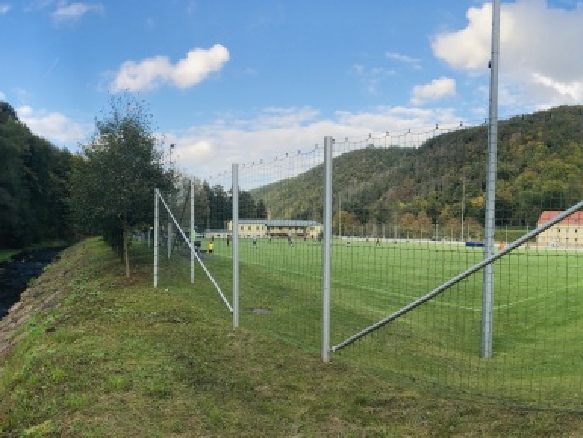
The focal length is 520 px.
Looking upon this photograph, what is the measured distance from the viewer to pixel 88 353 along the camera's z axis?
30.7ft

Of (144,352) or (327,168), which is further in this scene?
(144,352)

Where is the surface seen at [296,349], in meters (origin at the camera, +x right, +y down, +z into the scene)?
(0.08, 2.29, 9.20)

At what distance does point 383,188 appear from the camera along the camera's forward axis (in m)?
8.20

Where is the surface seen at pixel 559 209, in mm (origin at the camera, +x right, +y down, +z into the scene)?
(3186, -108, 6132)

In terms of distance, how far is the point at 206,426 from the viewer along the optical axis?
610 cm

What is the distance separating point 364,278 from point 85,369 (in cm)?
1784

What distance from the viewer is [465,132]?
26.2ft

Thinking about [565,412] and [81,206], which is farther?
[81,206]

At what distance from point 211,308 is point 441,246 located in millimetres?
6917

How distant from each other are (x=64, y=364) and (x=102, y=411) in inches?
104

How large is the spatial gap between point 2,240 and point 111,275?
42791 millimetres

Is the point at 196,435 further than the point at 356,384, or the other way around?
the point at 356,384

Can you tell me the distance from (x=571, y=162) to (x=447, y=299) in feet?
46.1

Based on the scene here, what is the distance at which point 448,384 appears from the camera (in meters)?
7.44

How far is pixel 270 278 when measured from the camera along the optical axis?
1862cm

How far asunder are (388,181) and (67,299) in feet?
42.5

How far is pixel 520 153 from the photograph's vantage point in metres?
7.83

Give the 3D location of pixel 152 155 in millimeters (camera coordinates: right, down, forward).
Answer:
(-6065, -2776, 23022)

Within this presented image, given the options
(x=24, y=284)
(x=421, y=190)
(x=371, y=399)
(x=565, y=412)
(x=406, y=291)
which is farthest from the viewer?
(x=24, y=284)

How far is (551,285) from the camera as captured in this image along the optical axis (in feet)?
84.8

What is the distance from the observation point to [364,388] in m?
6.90

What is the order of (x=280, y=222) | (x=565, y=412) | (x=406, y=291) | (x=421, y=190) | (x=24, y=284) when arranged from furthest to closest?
1. (x=24, y=284)
2. (x=406, y=291)
3. (x=280, y=222)
4. (x=421, y=190)
5. (x=565, y=412)
